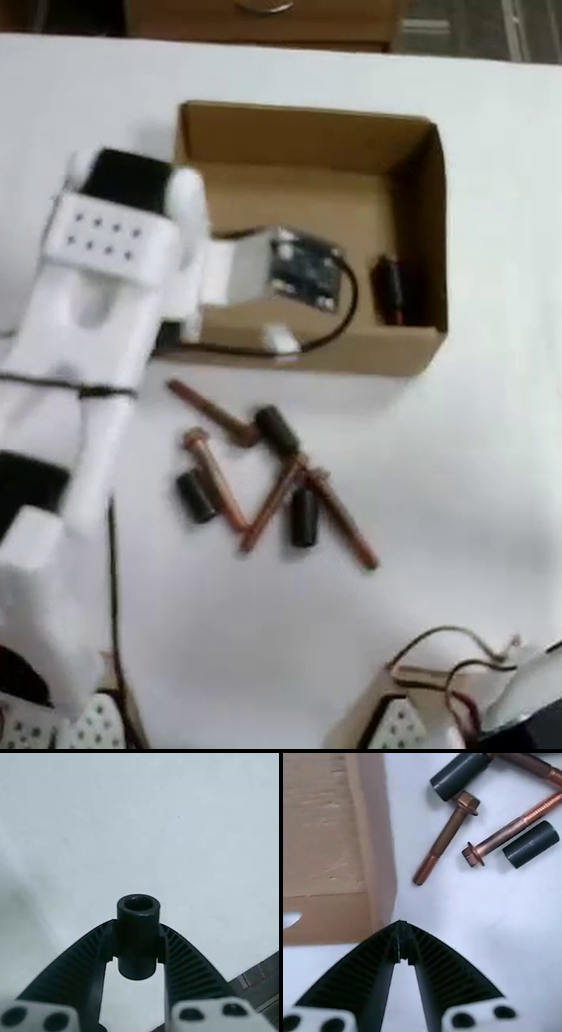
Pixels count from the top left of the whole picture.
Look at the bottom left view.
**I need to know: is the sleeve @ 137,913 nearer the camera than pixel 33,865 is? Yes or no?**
Yes

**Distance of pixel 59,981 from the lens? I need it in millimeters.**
I'd estimate 91mm.

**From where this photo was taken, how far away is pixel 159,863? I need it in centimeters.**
Close to 23.6cm.

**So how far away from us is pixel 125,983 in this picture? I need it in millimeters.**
I'd estimate 249mm.

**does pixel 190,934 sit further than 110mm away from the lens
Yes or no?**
Yes

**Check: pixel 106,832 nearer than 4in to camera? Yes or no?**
No

